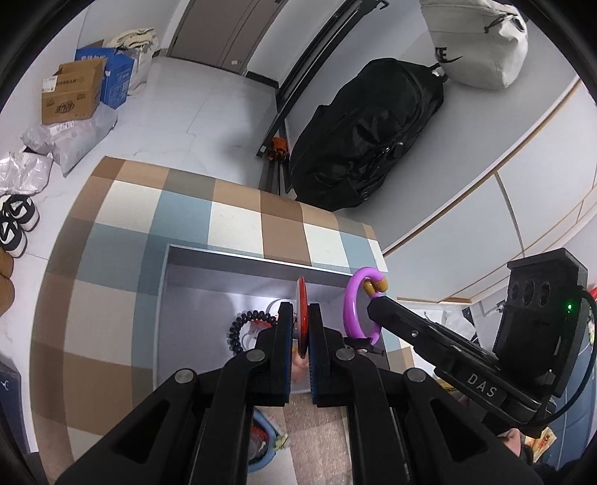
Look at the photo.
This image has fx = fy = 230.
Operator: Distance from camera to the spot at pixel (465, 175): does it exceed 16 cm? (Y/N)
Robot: Y
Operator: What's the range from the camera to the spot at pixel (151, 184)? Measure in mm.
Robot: Approximately 219 mm
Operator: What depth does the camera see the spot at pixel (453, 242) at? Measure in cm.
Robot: Approximately 51.9 cm
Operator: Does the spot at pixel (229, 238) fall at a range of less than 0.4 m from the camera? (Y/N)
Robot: Y
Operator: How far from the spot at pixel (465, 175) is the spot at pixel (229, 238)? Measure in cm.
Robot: Approximately 42.7 cm
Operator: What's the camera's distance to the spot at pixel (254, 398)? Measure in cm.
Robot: Approximately 6.5 cm
